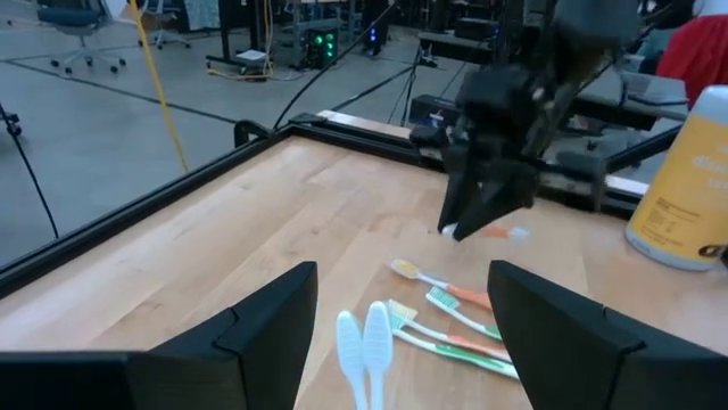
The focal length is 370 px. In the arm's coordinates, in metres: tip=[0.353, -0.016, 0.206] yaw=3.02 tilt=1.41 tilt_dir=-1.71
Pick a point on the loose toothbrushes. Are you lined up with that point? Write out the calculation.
Loose toothbrushes: at (456, 339)
Where the gripper would land if lowered straight down: below the picture
Gap right in the picture ≈ 0.099 m
Gap up in the picture ≈ 0.155 m
Picture right, in the arm's axes = (cos(yaw), sin(yaw)) = (cos(3.02), sin(3.02)) = (-0.993, 0.121)
Picture up, in the arm's axes = (-sin(yaw), cos(yaw)) = (-0.121, -0.993)
Move = gap right × picture right + gap up × picture up = 0.099 × (-0.993, 0.121) + 0.155 × (-0.121, -0.993) = (-0.117, -0.142) m
Target = tip + move = (0.353, -0.016) + (-0.117, -0.142) = (0.236, -0.158) m
Length of the move = √((-0.117)² + (-0.142)²) = 0.184 m
Lined up (within 0.02 m)? 0.184 ≥ 0.02, so no
